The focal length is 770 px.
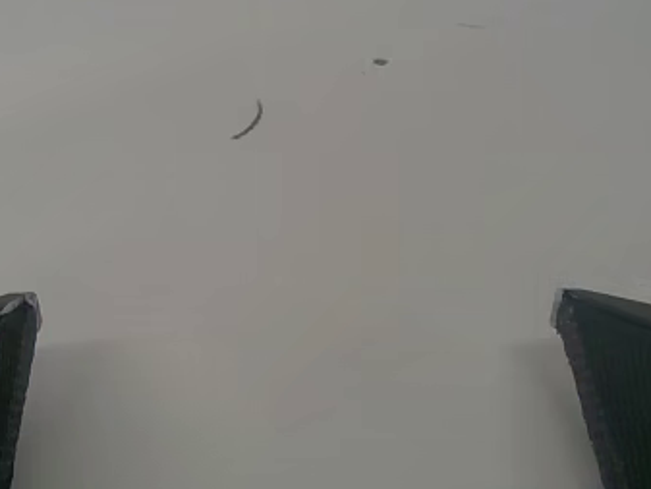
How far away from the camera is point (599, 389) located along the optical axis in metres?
0.09

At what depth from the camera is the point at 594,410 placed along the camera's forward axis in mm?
95

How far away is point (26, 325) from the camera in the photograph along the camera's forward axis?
3.56 inches

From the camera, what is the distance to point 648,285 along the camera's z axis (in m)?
0.13

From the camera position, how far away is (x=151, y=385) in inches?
4.11

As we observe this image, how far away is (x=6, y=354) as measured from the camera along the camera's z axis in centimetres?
8.4
